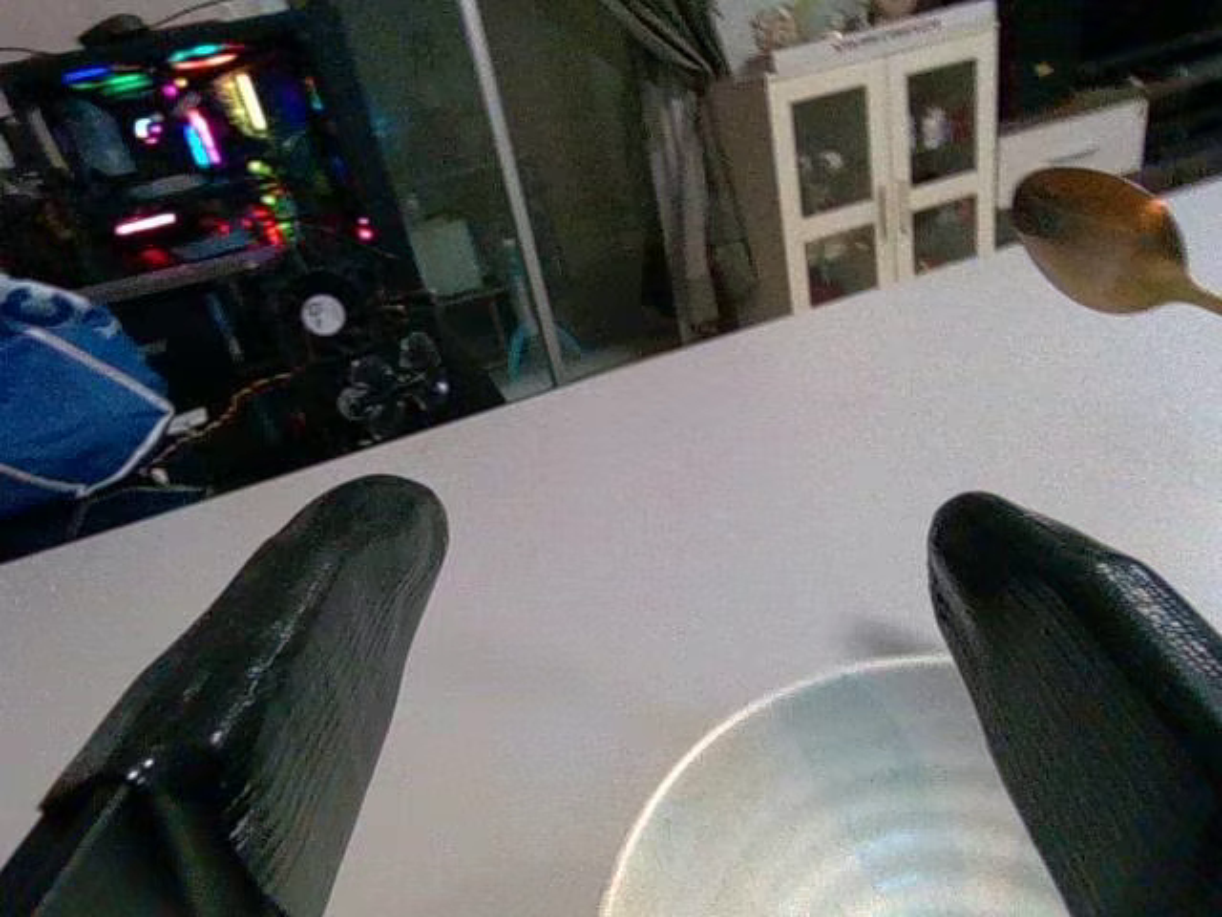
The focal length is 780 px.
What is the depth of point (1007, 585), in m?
0.08
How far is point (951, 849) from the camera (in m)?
0.20
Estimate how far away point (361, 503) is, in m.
0.09
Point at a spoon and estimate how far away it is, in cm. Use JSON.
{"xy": [1100, 237], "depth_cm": 25.8}
